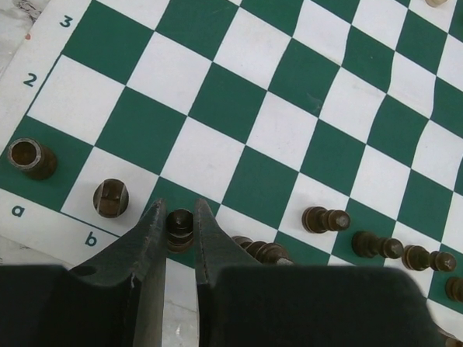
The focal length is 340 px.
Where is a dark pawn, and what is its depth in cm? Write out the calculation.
Pixel: (321, 219)
Endpoints: (301, 220), (349, 220)
Apparent size = 349 − 301 = 48 px
True size ≈ 2.7 cm
Depth = focal length × true size / apparent size = 340 × 2.7 / 48 = 19.1 cm
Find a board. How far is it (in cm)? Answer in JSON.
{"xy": [277, 94], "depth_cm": 20.2}
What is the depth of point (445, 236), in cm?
21.9
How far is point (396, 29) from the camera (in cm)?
23.2
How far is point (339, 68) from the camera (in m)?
0.216
